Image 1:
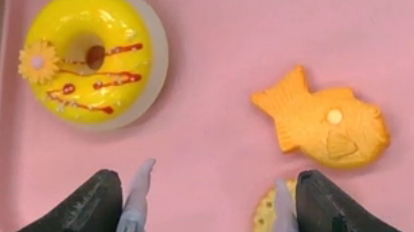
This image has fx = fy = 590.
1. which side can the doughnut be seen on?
left
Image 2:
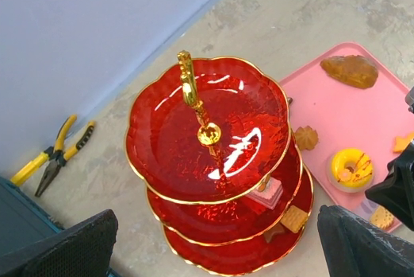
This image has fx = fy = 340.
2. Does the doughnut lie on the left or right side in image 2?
right
